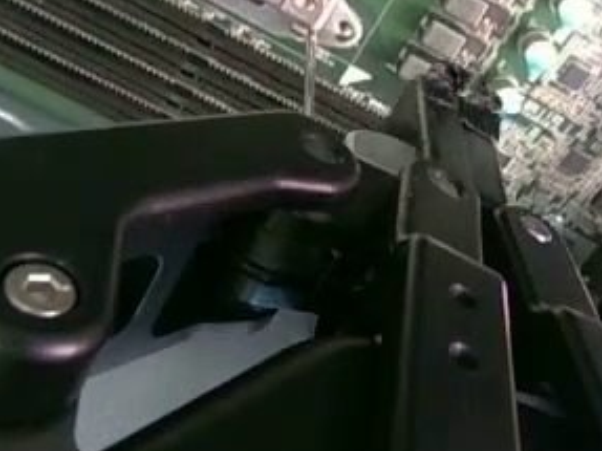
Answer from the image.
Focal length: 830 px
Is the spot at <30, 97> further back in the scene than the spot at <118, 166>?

Yep

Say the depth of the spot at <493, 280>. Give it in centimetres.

About 9.9 cm

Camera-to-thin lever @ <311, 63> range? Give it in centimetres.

About 21.7 cm

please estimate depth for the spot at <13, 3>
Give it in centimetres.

About 21.5 cm

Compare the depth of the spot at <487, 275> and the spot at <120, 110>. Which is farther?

The spot at <120, 110>

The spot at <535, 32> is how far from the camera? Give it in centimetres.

About 20.5 cm

